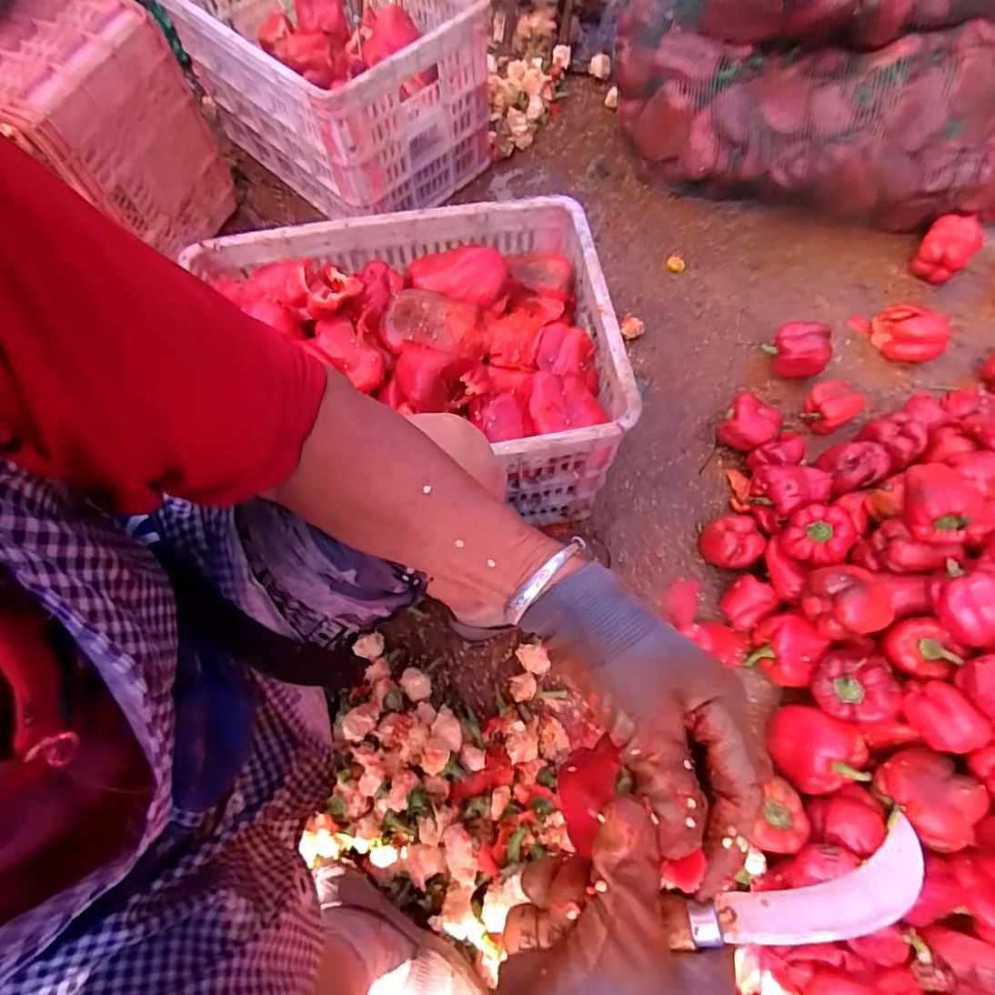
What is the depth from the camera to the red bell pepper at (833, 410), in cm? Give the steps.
Opposite edges: (808, 428), (850, 386)
Real size parallel to the image plane: about 9.5 cm
Size in the image = sqrt((850 - 808)^2 + (428 - 386)^2) = 59 px
Focal length: about 540 px
Distance = focal length * real size / size in the image = 540 * 9.5 / 59 = 86.9 cm
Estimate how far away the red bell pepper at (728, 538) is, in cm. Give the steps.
Opposite edges: (697, 541), (766, 541)
Real size parallel to the image plane: about 10.3 cm
Size in the image = 766 - 697 = 69 px
Distance = focal length * real size / size in the image = 540 * 10.3 / 69 = 80.6 cm
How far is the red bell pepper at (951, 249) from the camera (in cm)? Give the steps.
Opposite edges: (973, 215), (918, 278)
Real size parallel to the image plane: about 15.1 cm
Size in the image = sqrt((973 - 918)^2 + (278 - 215)^2) = 84 px
Distance = focal length * real size / size in the image = 540 * 15.1 / 84 = 97.1 cm
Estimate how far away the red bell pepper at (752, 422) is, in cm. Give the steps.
Opposite edges: (761, 399), (732, 449)
Real size parallel to the image plane: about 9.2 cm
Size in the image = sqrt((761 - 732)^2 + (449 - 399)^2) = 58 px
Distance = focal length * real size / size in the image = 540 * 9.2 / 58 = 85.7 cm
